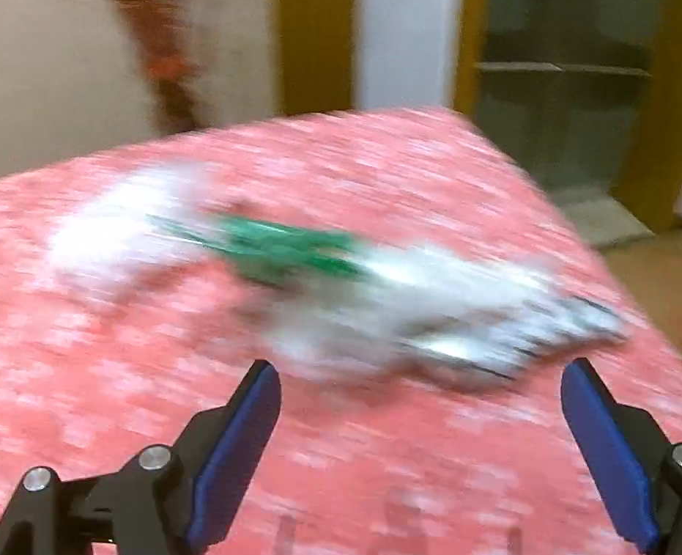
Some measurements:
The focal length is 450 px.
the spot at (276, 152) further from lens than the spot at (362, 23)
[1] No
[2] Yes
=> [1] No
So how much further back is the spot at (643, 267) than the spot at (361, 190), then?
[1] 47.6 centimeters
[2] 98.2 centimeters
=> [2] 98.2 centimeters
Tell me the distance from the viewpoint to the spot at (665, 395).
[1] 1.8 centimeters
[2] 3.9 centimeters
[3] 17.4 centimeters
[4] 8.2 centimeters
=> [3] 17.4 centimeters
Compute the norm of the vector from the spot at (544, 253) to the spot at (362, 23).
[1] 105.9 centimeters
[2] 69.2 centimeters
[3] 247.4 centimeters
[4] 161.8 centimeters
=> [2] 69.2 centimeters
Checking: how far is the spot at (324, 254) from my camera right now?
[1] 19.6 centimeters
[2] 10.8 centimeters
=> [1] 19.6 centimeters
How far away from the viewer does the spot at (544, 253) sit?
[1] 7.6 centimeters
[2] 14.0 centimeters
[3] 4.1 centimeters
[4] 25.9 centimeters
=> [4] 25.9 centimeters
